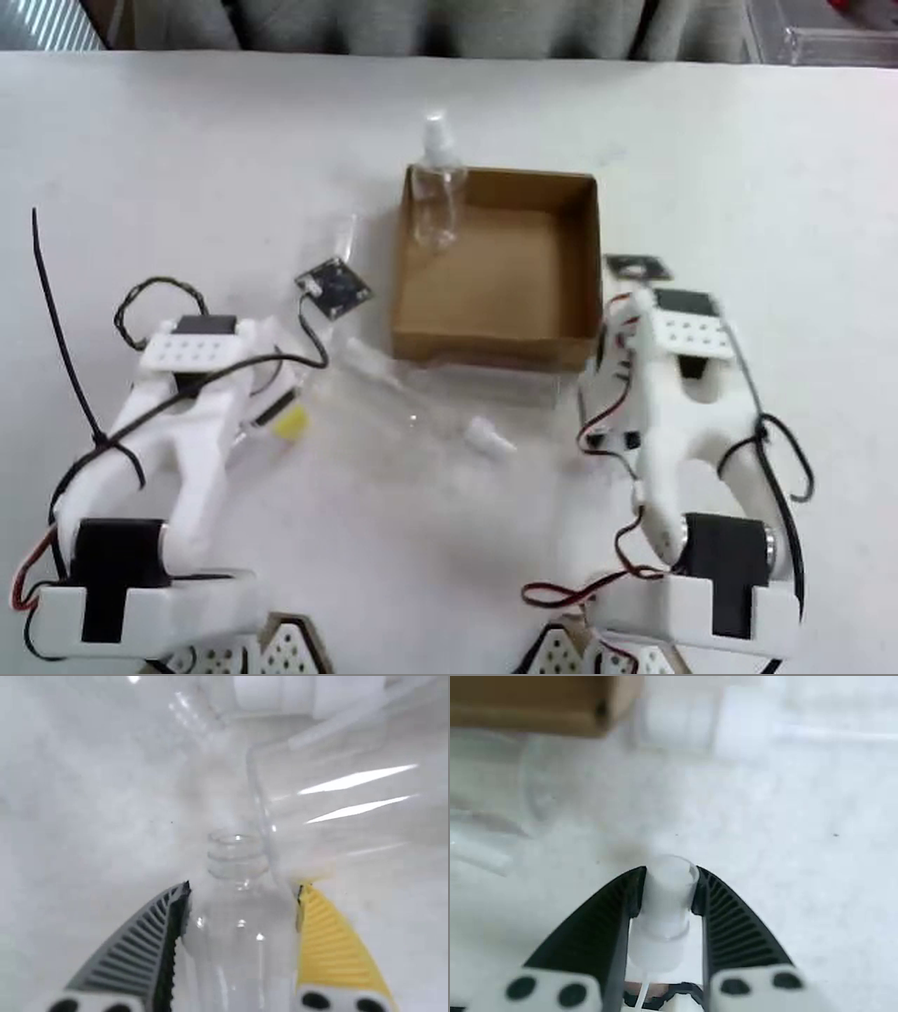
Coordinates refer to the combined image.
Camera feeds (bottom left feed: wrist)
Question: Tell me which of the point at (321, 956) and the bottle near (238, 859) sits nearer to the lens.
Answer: The point at (321, 956).

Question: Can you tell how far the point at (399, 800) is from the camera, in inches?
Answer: 4.4 inches.

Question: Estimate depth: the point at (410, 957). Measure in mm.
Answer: 129 millimeters.

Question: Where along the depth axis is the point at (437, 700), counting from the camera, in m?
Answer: 0.102 meters.

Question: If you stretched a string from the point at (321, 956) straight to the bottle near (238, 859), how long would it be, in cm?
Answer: 4.3 centimeters.

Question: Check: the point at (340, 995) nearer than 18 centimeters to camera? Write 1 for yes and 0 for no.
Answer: 1

